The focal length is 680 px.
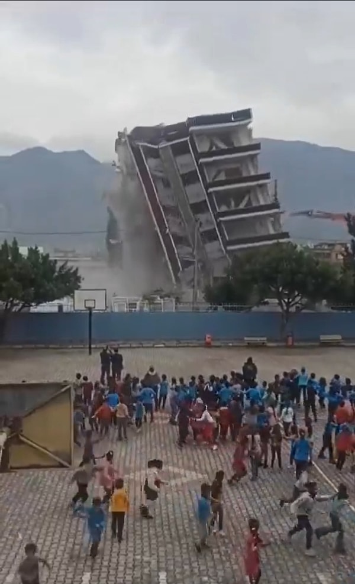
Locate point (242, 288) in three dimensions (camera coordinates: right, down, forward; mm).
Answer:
(3431, -202, 35469)

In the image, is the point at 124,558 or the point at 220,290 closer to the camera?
the point at 124,558

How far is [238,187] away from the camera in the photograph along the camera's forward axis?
59.4 meters

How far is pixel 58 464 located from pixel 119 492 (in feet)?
7.71

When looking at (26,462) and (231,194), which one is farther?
(231,194)

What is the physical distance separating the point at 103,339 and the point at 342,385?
1919cm

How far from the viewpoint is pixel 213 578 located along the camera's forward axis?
8617 millimetres

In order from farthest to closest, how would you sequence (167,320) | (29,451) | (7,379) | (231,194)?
(231,194) > (167,320) > (7,379) > (29,451)

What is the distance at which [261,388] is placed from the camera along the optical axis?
16844 millimetres

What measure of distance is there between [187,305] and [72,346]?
33.0 feet

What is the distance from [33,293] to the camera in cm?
3200

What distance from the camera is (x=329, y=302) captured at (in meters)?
35.3

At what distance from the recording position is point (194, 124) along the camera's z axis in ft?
195

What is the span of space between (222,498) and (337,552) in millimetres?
2410

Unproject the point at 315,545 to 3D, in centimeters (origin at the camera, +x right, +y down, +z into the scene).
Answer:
(196, 362, 962)

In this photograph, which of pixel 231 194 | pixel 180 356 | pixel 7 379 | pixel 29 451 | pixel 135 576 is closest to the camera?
pixel 135 576

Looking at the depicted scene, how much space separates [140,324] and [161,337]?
1282 millimetres

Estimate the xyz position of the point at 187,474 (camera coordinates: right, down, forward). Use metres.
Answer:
(0.19, 3.51, 12.97)

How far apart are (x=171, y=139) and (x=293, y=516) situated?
52.6 metres

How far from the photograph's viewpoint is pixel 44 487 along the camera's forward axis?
12.2 metres

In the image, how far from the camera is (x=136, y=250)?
7469 cm

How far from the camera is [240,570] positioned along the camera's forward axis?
348 inches
